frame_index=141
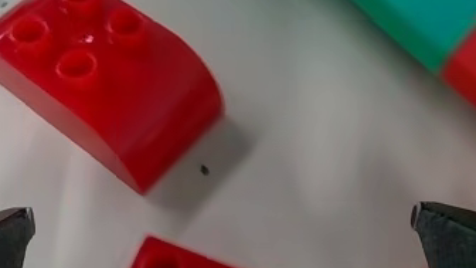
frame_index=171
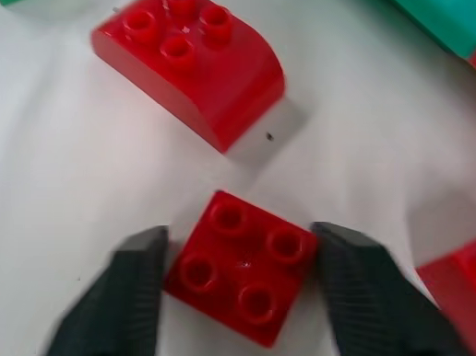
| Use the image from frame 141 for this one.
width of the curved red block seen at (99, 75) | 3 centimetres |
